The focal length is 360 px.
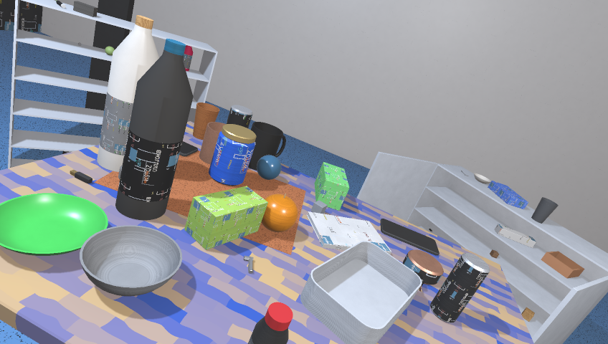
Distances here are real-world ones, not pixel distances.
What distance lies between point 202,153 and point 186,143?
7.5 cm

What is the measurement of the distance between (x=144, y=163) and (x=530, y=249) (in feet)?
5.750

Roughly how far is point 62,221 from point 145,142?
179 millimetres

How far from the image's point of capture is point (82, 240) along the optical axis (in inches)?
21.39

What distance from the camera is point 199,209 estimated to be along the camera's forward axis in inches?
24.68

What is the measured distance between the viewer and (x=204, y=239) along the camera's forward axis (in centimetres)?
62.8

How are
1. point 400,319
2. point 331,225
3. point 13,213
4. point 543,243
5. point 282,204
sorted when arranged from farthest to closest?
point 543,243, point 331,225, point 282,204, point 400,319, point 13,213

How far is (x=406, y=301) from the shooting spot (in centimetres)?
61.7

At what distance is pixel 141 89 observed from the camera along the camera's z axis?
0.556 m

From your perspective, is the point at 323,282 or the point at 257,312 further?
the point at 323,282

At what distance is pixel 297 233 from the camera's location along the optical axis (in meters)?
0.785

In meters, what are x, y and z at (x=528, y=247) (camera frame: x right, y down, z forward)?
(1.060, 0.357, 1.691)

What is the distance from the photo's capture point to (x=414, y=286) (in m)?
0.705

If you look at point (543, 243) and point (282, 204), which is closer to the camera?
point (282, 204)

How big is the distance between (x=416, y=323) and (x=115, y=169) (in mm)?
669

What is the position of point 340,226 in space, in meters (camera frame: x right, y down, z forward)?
(0.087, 0.130, 0.862)

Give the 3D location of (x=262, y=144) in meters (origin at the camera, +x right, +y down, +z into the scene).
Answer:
(-0.112, -0.075, 0.973)

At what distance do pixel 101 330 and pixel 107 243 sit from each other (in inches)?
5.31

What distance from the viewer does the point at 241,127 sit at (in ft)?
2.891

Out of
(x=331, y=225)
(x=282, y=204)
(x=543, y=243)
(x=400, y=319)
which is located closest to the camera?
(x=400, y=319)

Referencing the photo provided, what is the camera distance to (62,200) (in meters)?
0.584

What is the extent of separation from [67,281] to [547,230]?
173.2 centimetres
